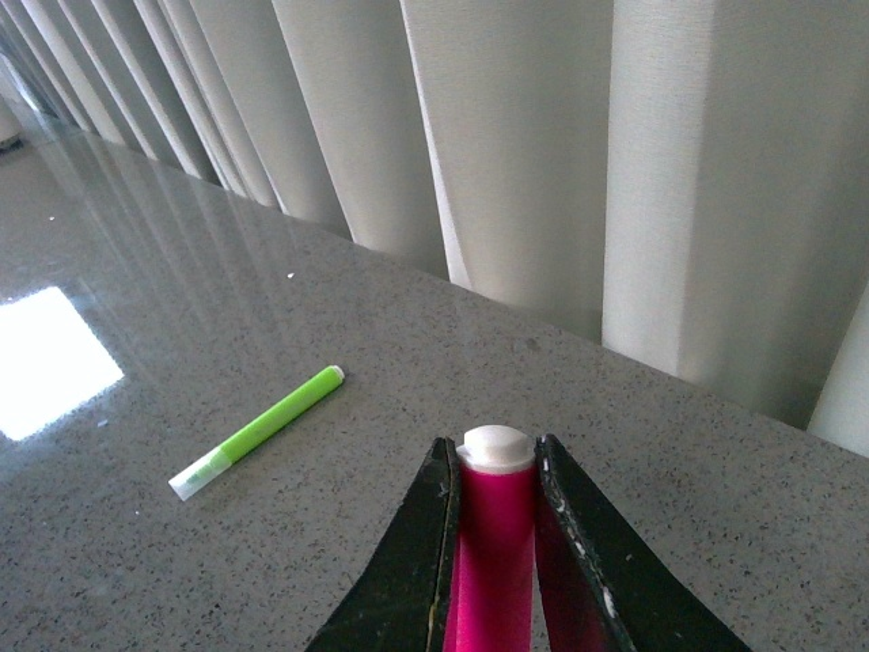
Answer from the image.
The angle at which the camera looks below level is 37°.
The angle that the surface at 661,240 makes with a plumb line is 8°.
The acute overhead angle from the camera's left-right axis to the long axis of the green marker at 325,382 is 42°.
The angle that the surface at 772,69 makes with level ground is 88°.
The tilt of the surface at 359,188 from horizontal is 84°.
